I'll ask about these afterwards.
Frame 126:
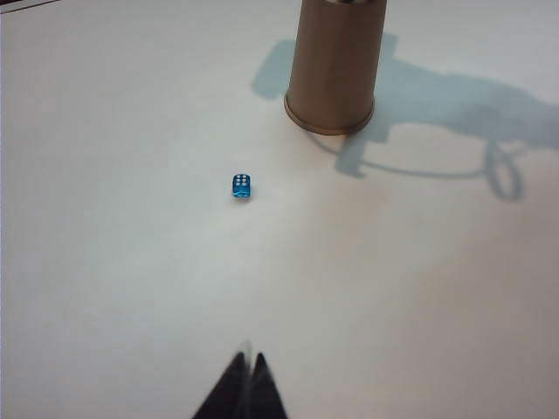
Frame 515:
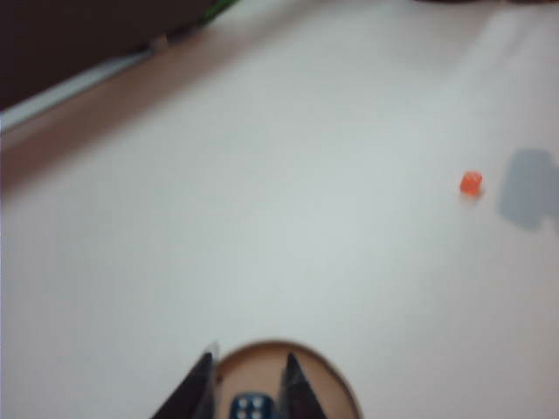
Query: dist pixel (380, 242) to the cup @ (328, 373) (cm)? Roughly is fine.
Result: 16 centimetres
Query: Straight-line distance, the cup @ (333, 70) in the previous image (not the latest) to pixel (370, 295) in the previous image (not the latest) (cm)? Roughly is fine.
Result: 15 centimetres
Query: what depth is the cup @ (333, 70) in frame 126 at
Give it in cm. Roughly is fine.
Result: 26 centimetres
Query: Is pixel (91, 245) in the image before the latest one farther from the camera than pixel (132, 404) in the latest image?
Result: Yes
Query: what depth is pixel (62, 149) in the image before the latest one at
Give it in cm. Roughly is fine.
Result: 29 centimetres
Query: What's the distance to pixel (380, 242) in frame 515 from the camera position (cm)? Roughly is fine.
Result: 27 centimetres
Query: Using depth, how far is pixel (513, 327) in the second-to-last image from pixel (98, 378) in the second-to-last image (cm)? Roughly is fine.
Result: 22 centimetres
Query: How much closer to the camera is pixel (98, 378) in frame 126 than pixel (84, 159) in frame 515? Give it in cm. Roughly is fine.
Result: 16 centimetres
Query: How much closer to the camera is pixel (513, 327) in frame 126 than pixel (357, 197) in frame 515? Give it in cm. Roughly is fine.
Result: 8 centimetres
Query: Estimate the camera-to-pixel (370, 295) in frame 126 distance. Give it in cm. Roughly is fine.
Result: 23 centimetres
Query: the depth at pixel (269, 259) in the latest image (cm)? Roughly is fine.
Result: 26 centimetres
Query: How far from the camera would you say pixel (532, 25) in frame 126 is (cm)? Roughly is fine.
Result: 40 centimetres
